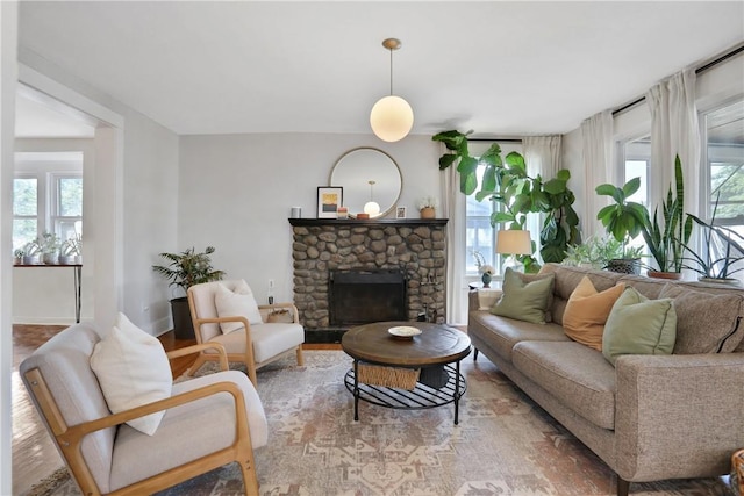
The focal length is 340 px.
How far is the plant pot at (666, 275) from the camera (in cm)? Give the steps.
Edges: (647, 274), (680, 276)
Actual size ≈ 27.7 cm
Size in the image = sqrt((680 - 647)^2 + (276 - 274)^2) = 33 px
Depth = focal length * actual size / size in the image = 340 * 27.7 / 33 = 285.4 cm
